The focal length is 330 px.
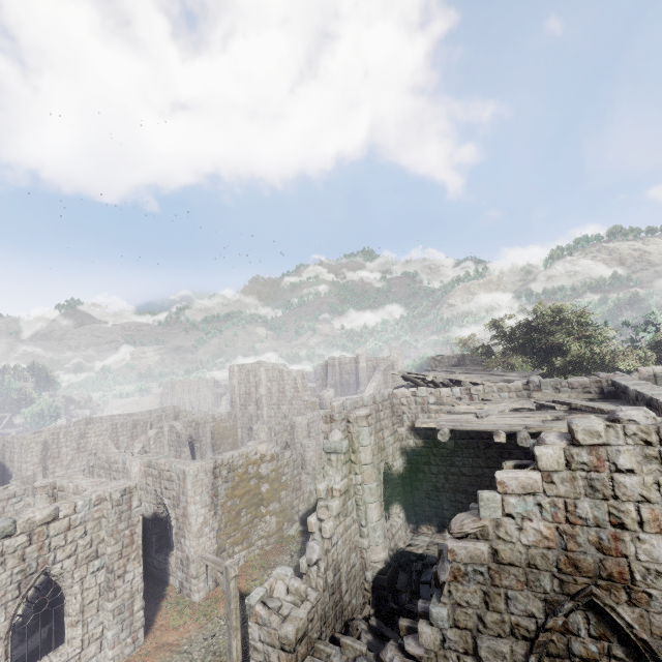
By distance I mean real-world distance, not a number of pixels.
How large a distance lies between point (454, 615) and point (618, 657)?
251 centimetres

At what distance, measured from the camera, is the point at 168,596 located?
16.2 m

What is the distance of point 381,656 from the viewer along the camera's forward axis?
7191 mm

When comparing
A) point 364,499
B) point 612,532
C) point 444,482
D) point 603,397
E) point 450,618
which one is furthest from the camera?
point 444,482

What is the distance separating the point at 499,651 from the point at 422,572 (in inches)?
268

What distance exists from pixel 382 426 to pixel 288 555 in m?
10.0

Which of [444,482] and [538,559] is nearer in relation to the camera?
[538,559]

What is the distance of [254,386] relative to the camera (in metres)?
42.2

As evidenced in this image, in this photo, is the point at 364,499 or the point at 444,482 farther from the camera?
the point at 444,482

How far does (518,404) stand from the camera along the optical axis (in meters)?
12.2

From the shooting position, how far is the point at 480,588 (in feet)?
20.3

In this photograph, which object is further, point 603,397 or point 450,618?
point 603,397

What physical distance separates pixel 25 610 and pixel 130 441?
2294 cm

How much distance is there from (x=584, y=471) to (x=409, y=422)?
1155 centimetres

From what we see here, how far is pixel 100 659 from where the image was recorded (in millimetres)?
12305

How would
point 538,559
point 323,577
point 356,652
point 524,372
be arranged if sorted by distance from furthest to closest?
1. point 524,372
2. point 323,577
3. point 356,652
4. point 538,559

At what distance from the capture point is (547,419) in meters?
10.2

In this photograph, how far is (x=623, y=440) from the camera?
540 cm

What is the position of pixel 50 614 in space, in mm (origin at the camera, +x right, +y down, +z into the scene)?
(-12329, 12465, 14531)

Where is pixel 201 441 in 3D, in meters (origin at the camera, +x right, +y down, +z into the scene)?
(-15.11, 12.82, 38.53)

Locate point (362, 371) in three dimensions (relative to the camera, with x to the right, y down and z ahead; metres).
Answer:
(4.21, 5.45, 44.12)

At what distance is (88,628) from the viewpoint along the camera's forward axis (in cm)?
1209

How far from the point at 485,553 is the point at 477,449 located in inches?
398
